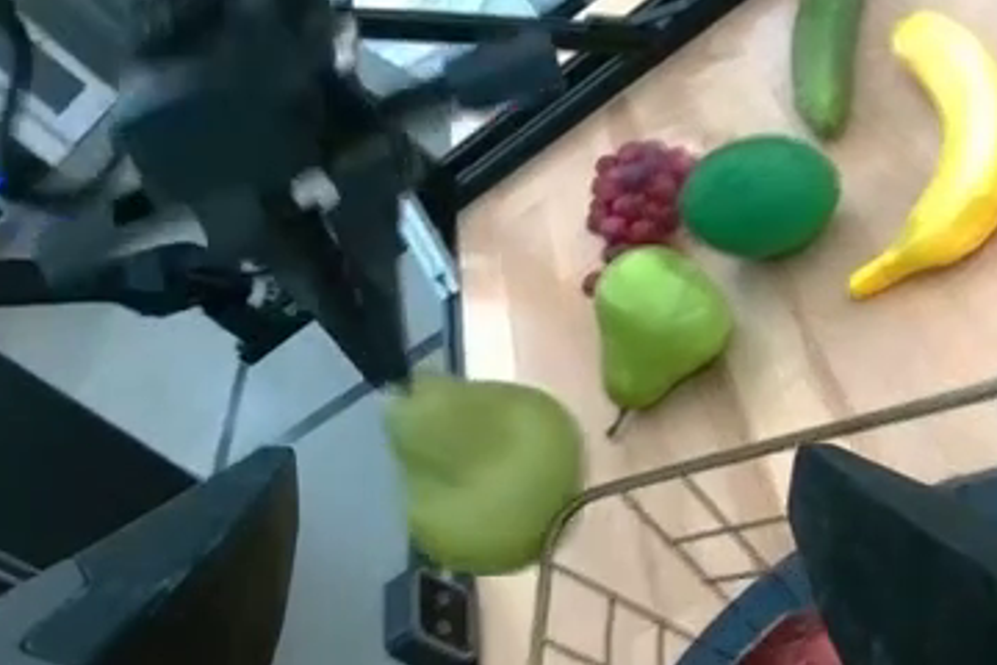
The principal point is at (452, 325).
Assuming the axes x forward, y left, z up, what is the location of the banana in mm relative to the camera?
(416, -233, 50)
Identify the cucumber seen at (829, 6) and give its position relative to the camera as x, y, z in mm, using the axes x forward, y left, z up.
(569, -239, 204)
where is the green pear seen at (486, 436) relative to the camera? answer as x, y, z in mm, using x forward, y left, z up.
(329, -11, -40)
